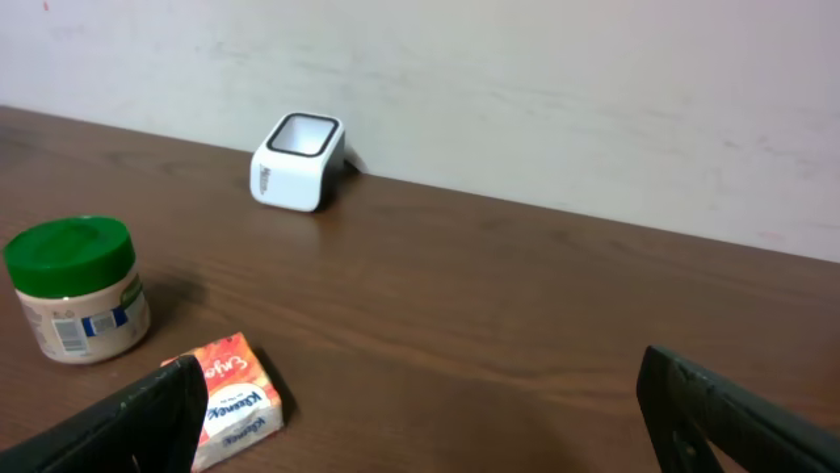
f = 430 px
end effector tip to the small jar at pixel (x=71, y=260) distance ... 10.2 in
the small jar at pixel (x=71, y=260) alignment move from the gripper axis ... 8.2 in to the left / 1.9 in down
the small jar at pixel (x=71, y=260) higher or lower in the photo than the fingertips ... higher
